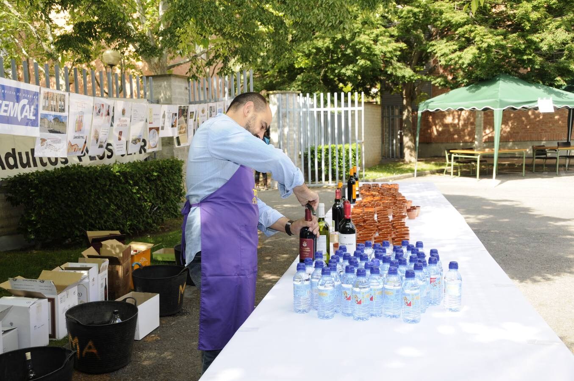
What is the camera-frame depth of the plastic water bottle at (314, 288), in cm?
231.4
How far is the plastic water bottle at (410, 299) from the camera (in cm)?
213.5
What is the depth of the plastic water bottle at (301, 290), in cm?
231.8
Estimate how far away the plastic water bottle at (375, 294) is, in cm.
220.1
